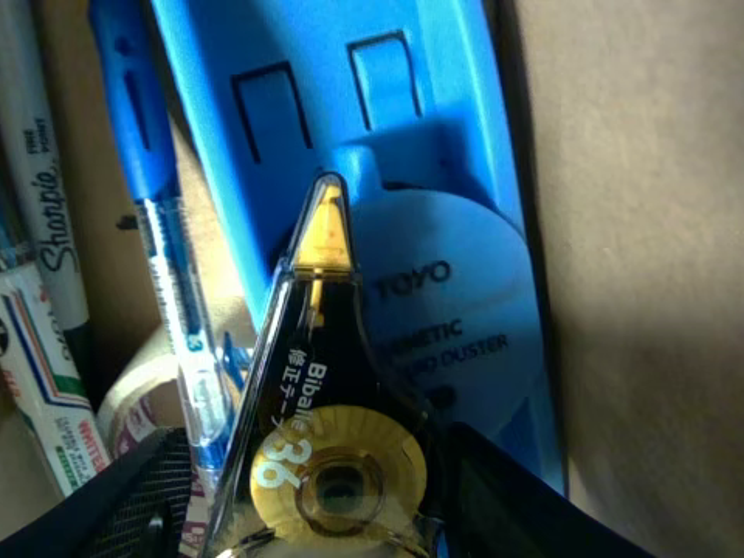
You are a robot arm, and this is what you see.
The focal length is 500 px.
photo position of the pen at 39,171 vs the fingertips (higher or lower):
Higher.
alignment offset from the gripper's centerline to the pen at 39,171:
Left 6.6 centimeters / up 4.4 centimeters.
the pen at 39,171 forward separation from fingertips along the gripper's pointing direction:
4.9 centimeters.
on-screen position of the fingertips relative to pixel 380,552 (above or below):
Above.
